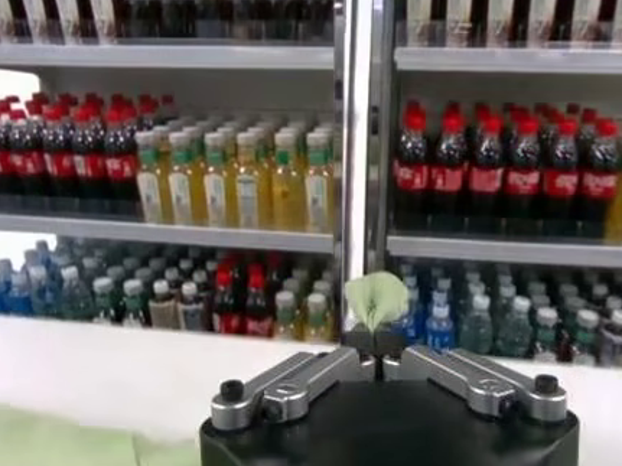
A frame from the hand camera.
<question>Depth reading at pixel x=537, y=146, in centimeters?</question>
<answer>86.5</answer>
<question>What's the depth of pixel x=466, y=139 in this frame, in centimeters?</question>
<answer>95.1</answer>
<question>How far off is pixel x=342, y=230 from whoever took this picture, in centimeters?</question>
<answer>85.4</answer>
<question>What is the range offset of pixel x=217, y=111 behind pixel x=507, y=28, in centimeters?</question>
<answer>47.5</answer>
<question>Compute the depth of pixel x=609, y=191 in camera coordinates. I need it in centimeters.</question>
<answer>84.9</answer>
